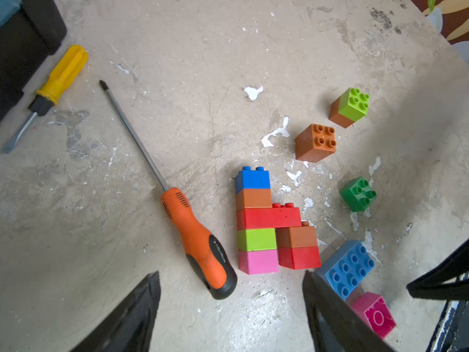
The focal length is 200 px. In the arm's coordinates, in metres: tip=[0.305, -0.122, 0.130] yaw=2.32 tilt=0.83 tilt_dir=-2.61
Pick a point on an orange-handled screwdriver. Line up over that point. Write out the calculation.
Orange-handled screwdriver: at (198, 240)
Where the gripper would land: (212, 267)
Error right in the image ≈ -0.013 m
Error up in the image ≈ 0.021 m
Image right, in the arm's axes = (cos(yaw), sin(yaw)) = (cos(2.32), sin(2.32)) = (-0.681, 0.732)
Image up, in the arm's axes = (-sin(yaw), cos(yaw)) = (-0.732, -0.681)
Move = error right · image right + error up · image up = -0.013 · (-0.681, 0.732) + 0.021 · (-0.732, -0.681) = (-0.007, -0.024) m
Goal = tip + move = (0.305, -0.122) + (-0.007, -0.024) = (0.298, -0.146) m
Length of the move = √((-0.007)² + (-0.024)²) = 0.025 m
Lined up before the move (within 0.02 m)? 0.025 ≥ 0.02, so no
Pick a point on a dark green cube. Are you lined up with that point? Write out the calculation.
Dark green cube: at (358, 193)
Where the gripper would land: (212, 267)
Error right in the image ≈ 0.187 m
Error up in the image ≈ 0.076 m
Image right, in the arm's axes = (cos(yaw), sin(yaw)) = (cos(2.32), sin(2.32)) = (-0.681, 0.732)
Image up, in the arm's axes = (-sin(yaw), cos(yaw)) = (-0.732, -0.681)
Move = error right · image right + error up · image up = 0.187 · (-0.681, 0.732) + 0.076 · (-0.732, -0.681) = (-0.183, 0.085) m
Goal = tip + move = (0.305, -0.122) + (-0.183, 0.085) = (0.122, -0.037) m
Length of the move = √((-0.183)² + 0.085²) = 0.202 m
Lined up (within 0.02 m)? 0.202 ≥ 0.02, so no
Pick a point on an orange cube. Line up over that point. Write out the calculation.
Orange cube: at (316, 142)
Where the gripper would land: (212, 267)
Error right in the image ≈ 0.119 m
Error up in the image ≈ 0.125 m
Image right, in the arm's axes = (cos(yaw), sin(yaw)) = (cos(2.32), sin(2.32)) = (-0.681, 0.732)
Image up, in the arm's axes = (-sin(yaw), cos(yaw)) = (-0.732, -0.681)
Move = error right · image right + error up · image up = 0.119 · (-0.681, 0.732) + 0.125 · (-0.732, -0.681) = (-0.173, 0.002) m
Goal = tip + move = (0.305, -0.122) + (-0.173, 0.002) = (0.132, -0.120) m
Length of the move = √((-0.173)² + 0.002²) = 0.173 m
Lined up before the move (within 0.02 m)? 0.173 ≥ 0.02, so no
